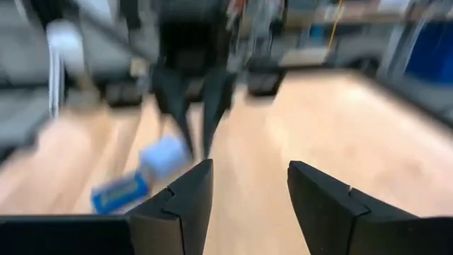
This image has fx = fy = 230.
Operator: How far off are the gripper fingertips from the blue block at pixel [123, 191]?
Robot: about 9.1 inches
